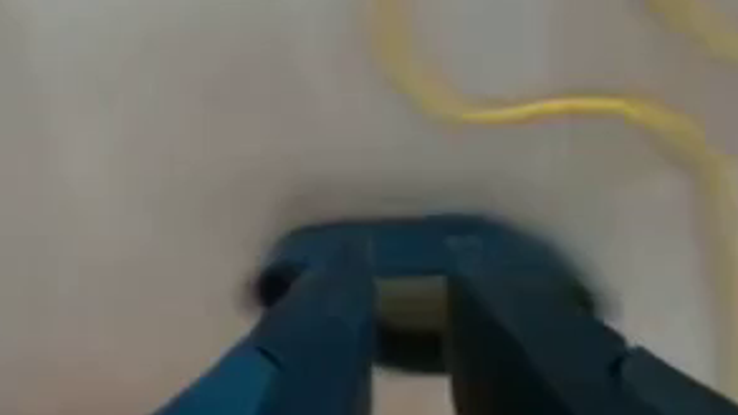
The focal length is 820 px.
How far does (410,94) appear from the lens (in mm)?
142

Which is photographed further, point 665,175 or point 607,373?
point 665,175

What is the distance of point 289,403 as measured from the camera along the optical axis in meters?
0.064

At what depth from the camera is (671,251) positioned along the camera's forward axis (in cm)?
15.0

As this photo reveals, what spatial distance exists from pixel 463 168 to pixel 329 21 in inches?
1.37

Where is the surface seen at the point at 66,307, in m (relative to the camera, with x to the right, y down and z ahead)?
(-0.059, 0.019, 0.158)

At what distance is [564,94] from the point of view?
0.141 meters

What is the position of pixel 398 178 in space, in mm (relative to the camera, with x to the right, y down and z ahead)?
(5, -5, 147)

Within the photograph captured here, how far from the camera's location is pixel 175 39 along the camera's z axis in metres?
0.140

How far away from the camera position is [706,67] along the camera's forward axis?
0.456 feet

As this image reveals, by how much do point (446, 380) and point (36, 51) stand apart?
9.7 cm

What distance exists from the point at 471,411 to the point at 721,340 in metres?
0.081

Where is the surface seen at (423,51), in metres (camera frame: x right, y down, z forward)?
(0.009, -0.027, 0.139)

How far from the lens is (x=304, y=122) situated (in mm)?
144

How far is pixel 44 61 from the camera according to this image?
0.464 ft

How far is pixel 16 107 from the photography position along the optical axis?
14.5 centimetres

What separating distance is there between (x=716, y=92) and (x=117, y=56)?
10.3 cm
